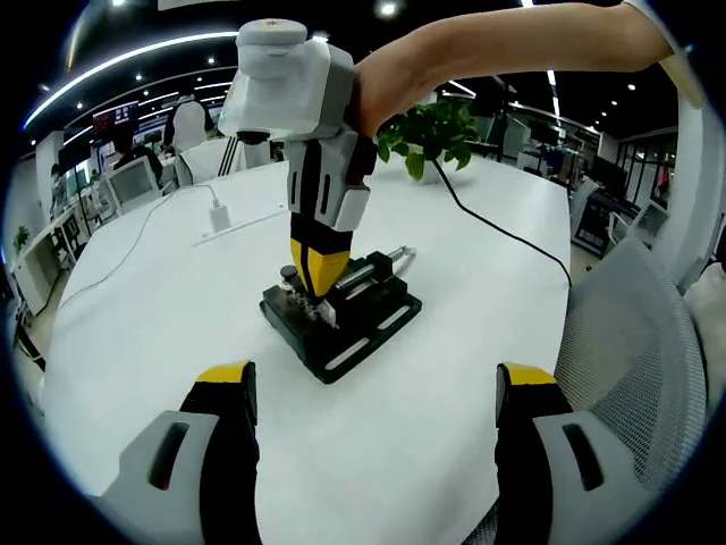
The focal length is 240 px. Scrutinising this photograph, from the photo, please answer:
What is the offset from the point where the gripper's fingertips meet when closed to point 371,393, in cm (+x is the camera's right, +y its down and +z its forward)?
(-0.4, 5.6, 7.9)

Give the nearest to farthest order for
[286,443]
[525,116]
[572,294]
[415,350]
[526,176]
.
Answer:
1. [286,443]
2. [415,350]
3. [572,294]
4. [526,176]
5. [525,116]

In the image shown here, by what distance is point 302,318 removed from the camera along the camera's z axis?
0.678 ft

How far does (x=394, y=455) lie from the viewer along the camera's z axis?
14.6 centimetres

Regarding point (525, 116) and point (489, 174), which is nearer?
point (489, 174)

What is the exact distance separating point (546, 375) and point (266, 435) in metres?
0.203

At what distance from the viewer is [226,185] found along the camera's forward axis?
0.722 meters

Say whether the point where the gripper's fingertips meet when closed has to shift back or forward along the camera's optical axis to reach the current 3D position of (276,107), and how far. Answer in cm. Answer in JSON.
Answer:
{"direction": "back", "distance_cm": 2.2}

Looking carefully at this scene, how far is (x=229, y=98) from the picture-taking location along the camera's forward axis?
0.299ft

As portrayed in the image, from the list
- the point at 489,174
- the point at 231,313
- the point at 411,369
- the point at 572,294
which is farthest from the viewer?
the point at 489,174

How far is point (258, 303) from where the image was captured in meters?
0.276

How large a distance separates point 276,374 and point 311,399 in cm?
4.4

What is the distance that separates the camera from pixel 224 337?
8.90 inches

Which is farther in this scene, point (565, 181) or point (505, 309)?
point (565, 181)

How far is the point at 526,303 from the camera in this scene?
0.297 m

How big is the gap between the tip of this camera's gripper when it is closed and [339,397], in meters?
0.098

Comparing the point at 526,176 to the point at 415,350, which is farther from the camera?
the point at 526,176

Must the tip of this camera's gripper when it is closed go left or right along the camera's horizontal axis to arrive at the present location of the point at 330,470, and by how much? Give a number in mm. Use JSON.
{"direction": "left", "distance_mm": 35}

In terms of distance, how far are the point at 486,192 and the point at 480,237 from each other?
41.9cm

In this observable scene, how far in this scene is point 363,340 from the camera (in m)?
0.243

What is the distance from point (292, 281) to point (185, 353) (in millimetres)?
160

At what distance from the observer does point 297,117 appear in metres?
0.102

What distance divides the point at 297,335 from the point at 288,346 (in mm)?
48

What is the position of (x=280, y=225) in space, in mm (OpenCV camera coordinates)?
(-184, -83, 459)

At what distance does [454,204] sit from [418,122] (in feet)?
0.986

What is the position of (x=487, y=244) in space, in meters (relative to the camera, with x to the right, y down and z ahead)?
(0.228, -0.042, 0.435)

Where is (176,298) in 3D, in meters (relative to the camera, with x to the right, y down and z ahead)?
(-0.286, 0.047, 0.265)
